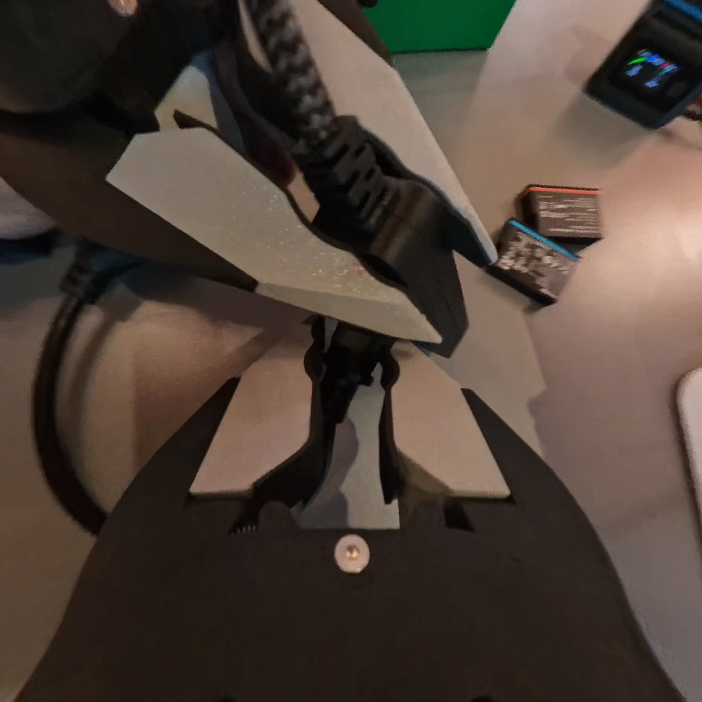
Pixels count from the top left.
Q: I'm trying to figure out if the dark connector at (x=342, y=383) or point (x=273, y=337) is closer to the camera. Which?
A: The dark connector at (x=342, y=383)
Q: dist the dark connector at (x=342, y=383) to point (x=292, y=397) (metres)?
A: Approximately 0.030 m
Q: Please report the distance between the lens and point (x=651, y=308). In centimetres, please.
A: Approximately 21.5 cm
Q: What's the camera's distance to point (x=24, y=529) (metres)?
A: Approximately 0.150 m
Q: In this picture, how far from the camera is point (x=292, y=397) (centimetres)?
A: Approximately 8.8 cm
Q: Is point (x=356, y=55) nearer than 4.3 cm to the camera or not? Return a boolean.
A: False
